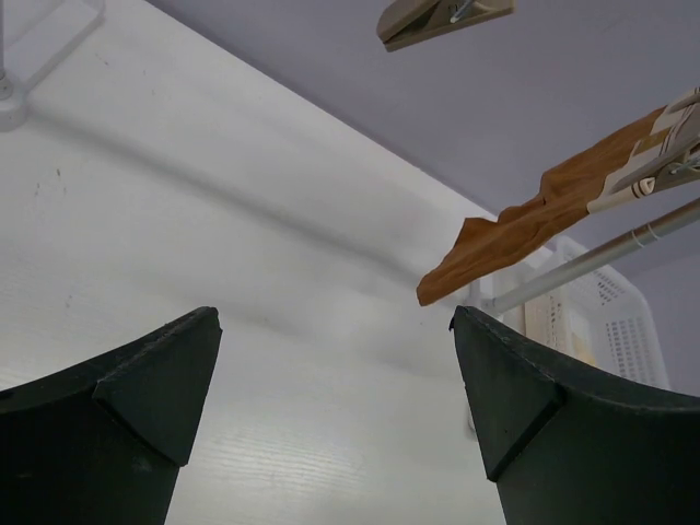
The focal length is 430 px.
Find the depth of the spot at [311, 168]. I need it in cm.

Approximately 58.6 centimeters

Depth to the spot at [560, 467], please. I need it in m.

Approximately 0.076 meters

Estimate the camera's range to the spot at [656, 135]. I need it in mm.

Approximately 290 millimeters

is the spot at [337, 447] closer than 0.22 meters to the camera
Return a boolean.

False

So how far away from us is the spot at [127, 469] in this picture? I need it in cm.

Approximately 9.0 centimeters

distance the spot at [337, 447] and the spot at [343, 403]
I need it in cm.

Approximately 4.7 centimeters

